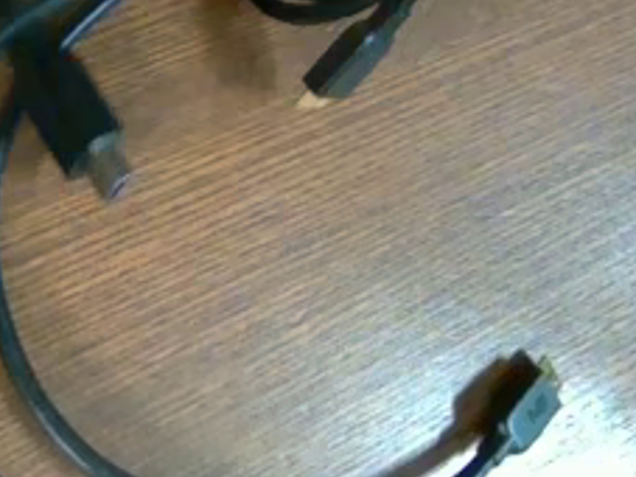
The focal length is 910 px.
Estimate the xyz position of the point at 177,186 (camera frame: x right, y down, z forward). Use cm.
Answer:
(-3.6, -1.3, 23.0)

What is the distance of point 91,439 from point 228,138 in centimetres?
8.2

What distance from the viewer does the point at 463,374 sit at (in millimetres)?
263

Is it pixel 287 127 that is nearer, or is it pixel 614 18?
pixel 287 127

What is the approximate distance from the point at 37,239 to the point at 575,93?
0.549ft

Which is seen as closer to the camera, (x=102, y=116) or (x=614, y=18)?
(x=102, y=116)

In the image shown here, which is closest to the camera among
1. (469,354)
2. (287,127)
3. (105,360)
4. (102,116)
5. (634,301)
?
(102,116)

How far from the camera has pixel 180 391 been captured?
0.751 ft

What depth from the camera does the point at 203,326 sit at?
232 mm

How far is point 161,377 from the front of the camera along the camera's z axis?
227 millimetres

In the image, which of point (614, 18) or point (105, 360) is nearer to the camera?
point (105, 360)

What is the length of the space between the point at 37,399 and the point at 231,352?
50 millimetres

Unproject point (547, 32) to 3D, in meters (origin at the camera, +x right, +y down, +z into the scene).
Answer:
(0.069, -0.063, 0.280)

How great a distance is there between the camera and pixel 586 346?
28.1 cm

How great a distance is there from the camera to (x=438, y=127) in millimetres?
263

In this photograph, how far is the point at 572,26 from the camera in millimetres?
284

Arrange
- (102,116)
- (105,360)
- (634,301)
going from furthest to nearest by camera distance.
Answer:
(634,301) > (105,360) > (102,116)

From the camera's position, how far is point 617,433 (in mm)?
284

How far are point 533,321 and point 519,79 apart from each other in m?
0.071

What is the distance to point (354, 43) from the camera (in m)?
0.218

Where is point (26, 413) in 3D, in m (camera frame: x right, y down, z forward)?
(-0.069, 0.041, 0.213)

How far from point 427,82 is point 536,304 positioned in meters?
0.072
